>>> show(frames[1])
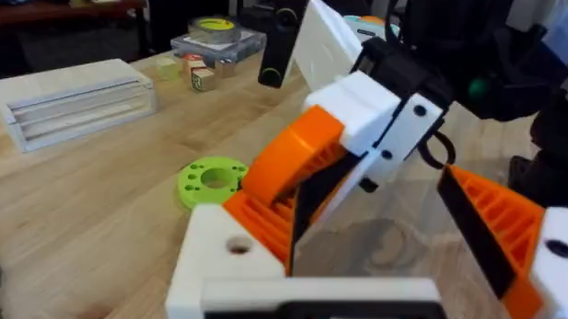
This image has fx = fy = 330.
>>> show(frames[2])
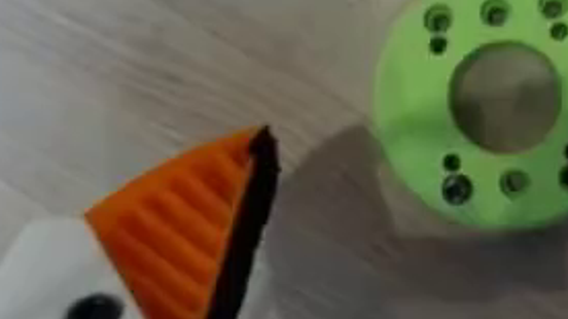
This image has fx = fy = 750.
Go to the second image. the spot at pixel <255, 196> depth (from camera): 0.19 meters
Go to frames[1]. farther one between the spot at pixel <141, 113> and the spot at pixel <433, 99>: The spot at pixel <141, 113>
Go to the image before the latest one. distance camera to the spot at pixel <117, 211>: 0.36 meters
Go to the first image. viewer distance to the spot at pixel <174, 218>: 0.36 meters
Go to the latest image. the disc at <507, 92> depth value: 0.25 meters
